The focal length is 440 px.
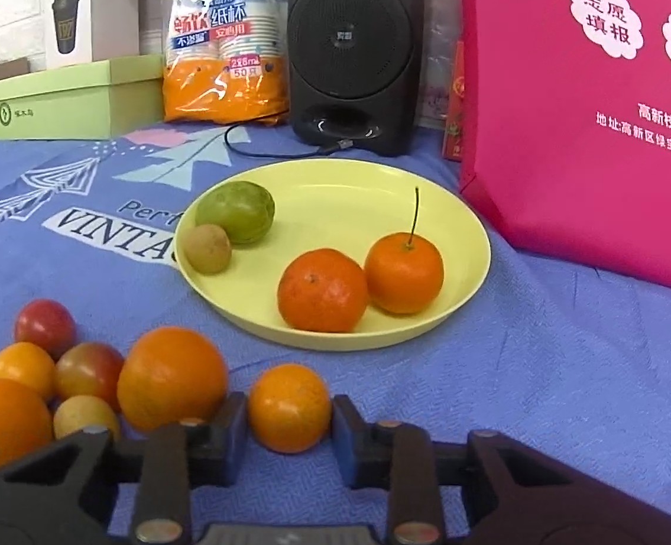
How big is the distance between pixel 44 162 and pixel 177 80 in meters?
0.177

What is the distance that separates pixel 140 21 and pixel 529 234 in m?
0.586

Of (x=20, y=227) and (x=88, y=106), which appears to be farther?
(x=88, y=106)

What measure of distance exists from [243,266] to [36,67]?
0.708 meters

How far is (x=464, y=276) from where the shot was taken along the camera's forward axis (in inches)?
9.27

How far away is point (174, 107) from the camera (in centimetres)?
45.8

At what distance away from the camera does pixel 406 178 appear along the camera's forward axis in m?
0.316

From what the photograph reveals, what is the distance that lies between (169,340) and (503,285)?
0.183 meters

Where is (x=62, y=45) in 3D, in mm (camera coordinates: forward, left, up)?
(440, 347, 310)

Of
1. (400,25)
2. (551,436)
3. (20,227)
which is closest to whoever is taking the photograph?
(551,436)

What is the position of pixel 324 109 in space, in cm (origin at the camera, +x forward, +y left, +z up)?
(40.2, 0.8, 15.6)

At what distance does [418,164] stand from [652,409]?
273 mm

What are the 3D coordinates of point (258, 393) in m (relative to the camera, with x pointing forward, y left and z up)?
(0.134, 0.024, -0.038)

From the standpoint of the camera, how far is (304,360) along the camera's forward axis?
0.192 meters

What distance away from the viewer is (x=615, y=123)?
0.823 feet

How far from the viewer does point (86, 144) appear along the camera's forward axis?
0.435 metres

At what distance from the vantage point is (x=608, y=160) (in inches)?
9.94

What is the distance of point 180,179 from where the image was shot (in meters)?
0.352

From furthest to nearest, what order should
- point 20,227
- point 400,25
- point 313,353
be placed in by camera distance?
point 400,25, point 20,227, point 313,353

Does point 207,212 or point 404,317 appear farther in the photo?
point 207,212

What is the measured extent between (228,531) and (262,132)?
0.444 metres

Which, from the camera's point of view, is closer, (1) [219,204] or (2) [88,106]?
(1) [219,204]

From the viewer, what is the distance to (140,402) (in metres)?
0.135
